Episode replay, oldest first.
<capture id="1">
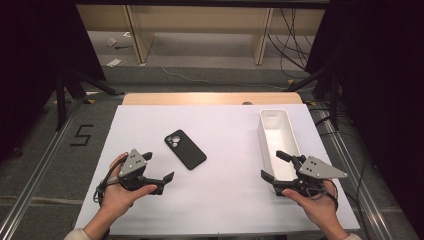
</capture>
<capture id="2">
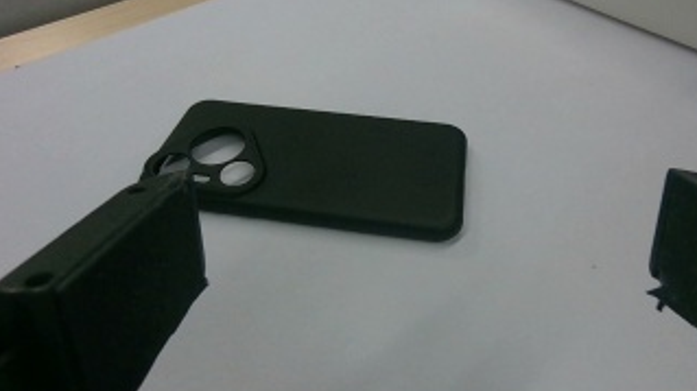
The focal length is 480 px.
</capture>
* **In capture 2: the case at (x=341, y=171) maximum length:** 0.16 m
